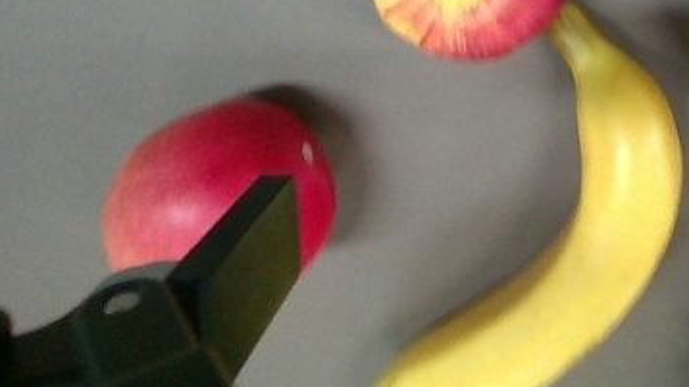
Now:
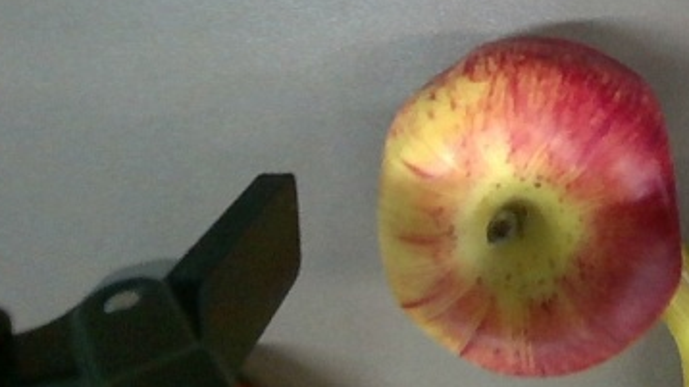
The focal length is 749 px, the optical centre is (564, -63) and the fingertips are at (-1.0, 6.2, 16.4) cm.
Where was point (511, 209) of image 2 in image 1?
out of view
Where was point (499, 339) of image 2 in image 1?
[444, 31]
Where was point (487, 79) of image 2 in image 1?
out of view
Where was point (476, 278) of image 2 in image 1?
out of view
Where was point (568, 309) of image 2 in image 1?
[487, 12]
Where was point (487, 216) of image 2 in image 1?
out of view
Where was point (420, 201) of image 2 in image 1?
out of view
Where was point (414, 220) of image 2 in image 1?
out of view
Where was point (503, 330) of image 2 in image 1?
[446, 25]
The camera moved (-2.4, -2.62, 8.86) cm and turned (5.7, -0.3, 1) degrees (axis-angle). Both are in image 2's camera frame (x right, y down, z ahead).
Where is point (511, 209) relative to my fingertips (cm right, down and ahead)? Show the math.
Same point in image 1: out of view, so can't triangulate
Depth by eye ≈ 15.2 cm
Right of the camera = (x - centre x) * depth / focal length = (511 - 564) * 15.2 / 749 = -1.1 cm
Down from the camera = (y - centre y) * depth / focal length = (209 - (-63)) * 15.2 / 749 = 5.5 cm
From the fingertips = (right, down, depth) - fingertips = (-1.1, 5.5, 15.2) - (-1.0, 6.2, 16.4) = (-0.1, -0.7, -1.2) cm
Would the fingertips close on that exact spot? yes
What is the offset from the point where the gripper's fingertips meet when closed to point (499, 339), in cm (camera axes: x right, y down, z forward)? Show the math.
Same point in image 1: (444, 31)
Lens distortion: small
With the camera's turn undone = (444, 31) rotated by (-5.7, 0.3, -1) degrees = (448, 110)
Disparity in y = 110 - 339 = -229 px
Pixels from centre = 110 - (-63) = 173 px
Depth = (focal length * move down - pixels from centre * move ahead) / disparity = (749 * (-2.62) - 173 * 8.86) / (-229) = (-1962.38 - 1532.78) / (-229) = -3495.16 / (-229) = 15.3 cm
Right of the camera = (x - centre x) * depth / focal length = (499 - 564) * 15.3 / 749 = -1.3 cm
Down from the camera = (y - centre y) * depth / focal length = (339 - (-63)) * 15.3 / 749 = 8.2 cm
From the fingertips = (right, down, depth) - fingertips = (-1.3, 8.2, 15.3) - (-1.0, 6.2, 16.4) = (-0.3, 2.0, -1.1) cm
Would the fingertips close on that exact spot? no
